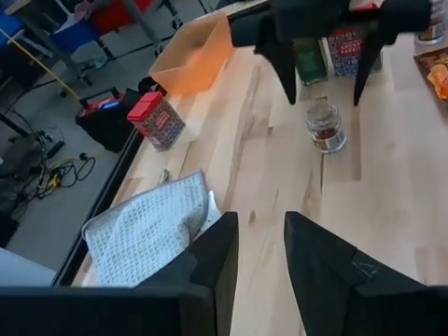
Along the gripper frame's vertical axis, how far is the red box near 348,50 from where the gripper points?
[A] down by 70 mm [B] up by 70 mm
[B]
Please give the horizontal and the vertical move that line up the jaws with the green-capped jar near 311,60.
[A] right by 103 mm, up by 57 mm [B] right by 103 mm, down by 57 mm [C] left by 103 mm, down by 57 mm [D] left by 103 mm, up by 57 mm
[A]
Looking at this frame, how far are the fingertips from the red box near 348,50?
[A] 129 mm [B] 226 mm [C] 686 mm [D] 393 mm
[D]
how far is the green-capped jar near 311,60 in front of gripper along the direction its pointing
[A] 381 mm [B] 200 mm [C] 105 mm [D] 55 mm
[A]
